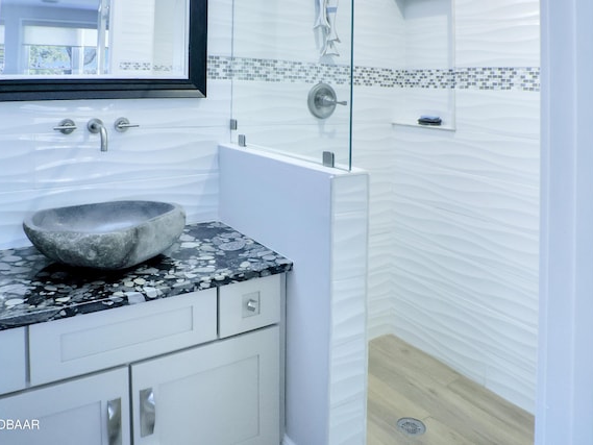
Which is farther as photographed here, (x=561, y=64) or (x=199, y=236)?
(x=199, y=236)

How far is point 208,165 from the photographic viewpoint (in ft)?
6.85

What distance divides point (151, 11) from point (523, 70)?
1535 millimetres

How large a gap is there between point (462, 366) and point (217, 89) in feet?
5.93

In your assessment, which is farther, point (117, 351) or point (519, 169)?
point (519, 169)

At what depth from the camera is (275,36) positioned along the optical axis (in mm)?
1926

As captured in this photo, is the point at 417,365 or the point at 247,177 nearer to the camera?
the point at 247,177

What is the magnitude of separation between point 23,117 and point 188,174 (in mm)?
623

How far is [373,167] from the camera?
2765 mm

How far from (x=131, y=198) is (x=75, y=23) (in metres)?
0.65

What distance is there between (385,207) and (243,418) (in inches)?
61.0

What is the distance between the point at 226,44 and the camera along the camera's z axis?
208 cm

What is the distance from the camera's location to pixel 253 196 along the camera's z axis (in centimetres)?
186

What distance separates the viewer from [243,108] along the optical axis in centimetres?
207

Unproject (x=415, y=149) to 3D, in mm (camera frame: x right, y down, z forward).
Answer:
(638, -392, 2706)

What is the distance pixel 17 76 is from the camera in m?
1.67

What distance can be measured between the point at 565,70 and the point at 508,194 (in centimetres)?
168

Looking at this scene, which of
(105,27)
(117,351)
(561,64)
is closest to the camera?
(561,64)

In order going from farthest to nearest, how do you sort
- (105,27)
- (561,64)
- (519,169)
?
(519,169)
(105,27)
(561,64)

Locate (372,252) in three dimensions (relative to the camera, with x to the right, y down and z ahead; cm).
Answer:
(43, 17, 282)

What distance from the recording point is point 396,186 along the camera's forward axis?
2849 mm

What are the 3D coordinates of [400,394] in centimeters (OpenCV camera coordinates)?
(49, 81, 237)

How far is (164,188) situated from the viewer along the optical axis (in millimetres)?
2008
